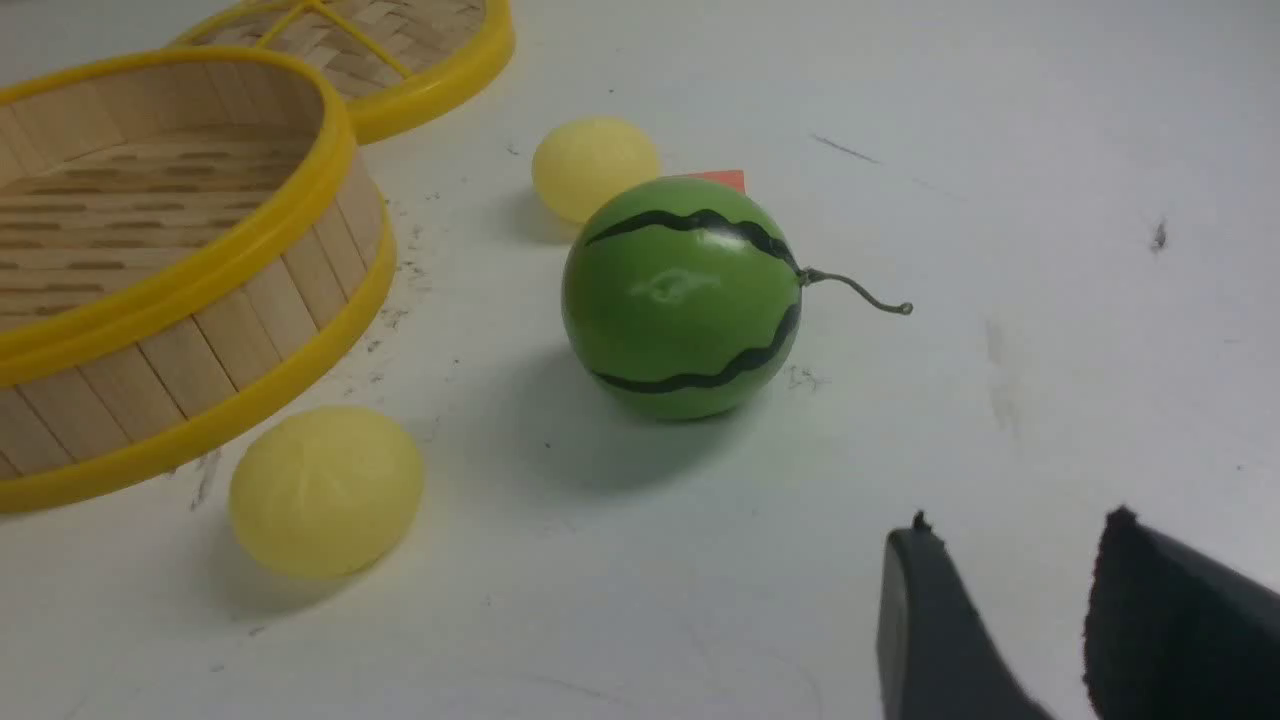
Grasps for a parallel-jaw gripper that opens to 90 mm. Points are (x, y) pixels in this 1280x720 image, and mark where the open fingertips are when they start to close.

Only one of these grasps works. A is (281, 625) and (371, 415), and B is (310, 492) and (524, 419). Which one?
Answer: A

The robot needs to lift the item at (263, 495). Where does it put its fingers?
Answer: [[215, 578], [454, 446]]

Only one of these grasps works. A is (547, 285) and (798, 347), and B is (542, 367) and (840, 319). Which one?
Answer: A

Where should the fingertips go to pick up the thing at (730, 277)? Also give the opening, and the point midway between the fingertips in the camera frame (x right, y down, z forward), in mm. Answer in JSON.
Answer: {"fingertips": [[542, 308], [825, 282]], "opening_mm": 87, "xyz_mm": [7, -25, 278]}

